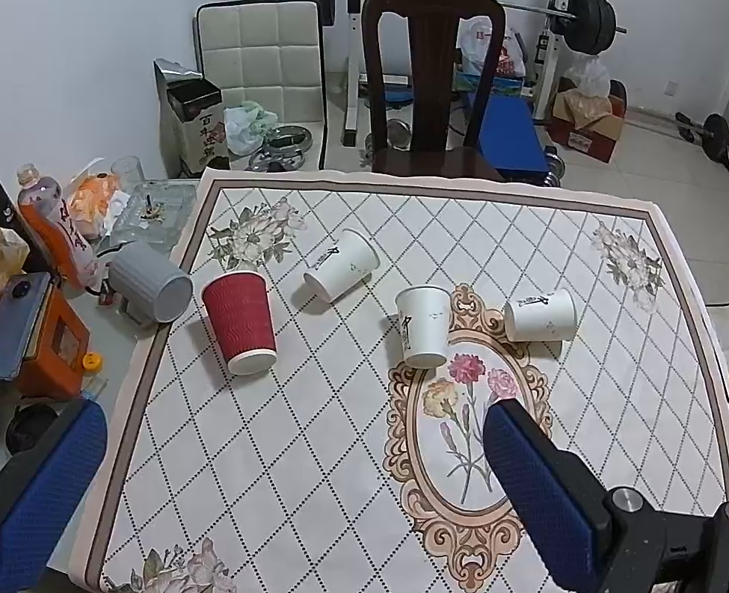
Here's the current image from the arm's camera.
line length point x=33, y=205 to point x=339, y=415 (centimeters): 49.8
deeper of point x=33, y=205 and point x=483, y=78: point x=483, y=78
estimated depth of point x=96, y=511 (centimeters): 44.4
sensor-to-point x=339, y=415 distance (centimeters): 55.2
